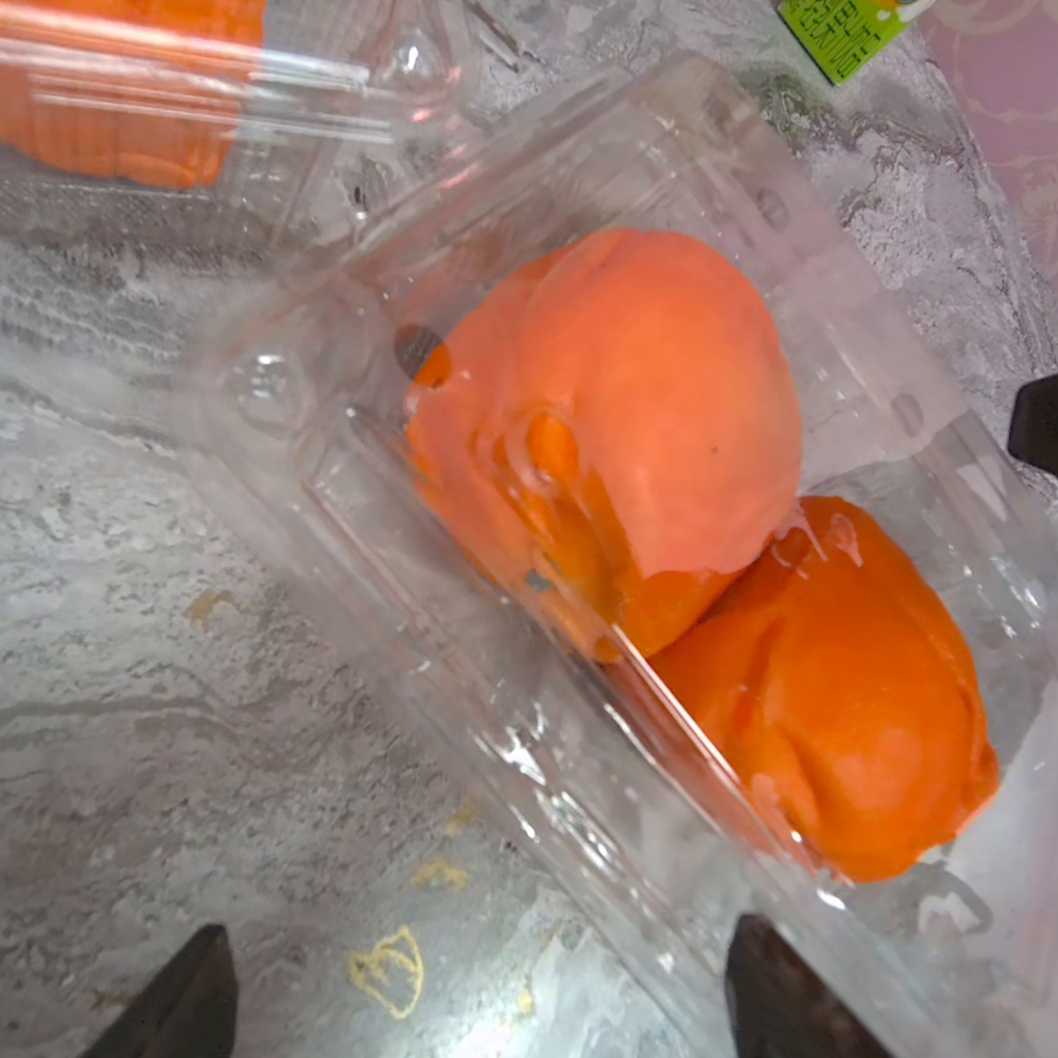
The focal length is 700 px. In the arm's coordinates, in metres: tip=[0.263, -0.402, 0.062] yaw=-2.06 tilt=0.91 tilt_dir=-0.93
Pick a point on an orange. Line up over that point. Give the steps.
Orange: at (820, 673)
Going straight down, the gripper lands at: (365, 907)
Error right in the picture ≈ 0.065 m
Error up in the picture ≈ 0.040 m
Picture right, in the arm's axes = (cos(yaw), sin(yaw)) = (cos(-2.06), sin(-2.06)) = (-0.470, -0.883)
Picture up, in the arm's axes = (-sin(yaw), cos(yaw)) = (0.883, -0.470)
Move = error right × picture right + error up × picture up = 0.065 × (-0.470, -0.883) + 0.040 × (0.883, -0.470) = (0.005, -0.076) m
Goal = tip + move = (0.263, -0.402) + (0.005, -0.076) = (0.268, -0.478) m
Length of the move = √(0.005² + (-0.076)²) = 0.076 m
Lined up already (within 0.02 m)? 0.076 ≥ 0.02, so no
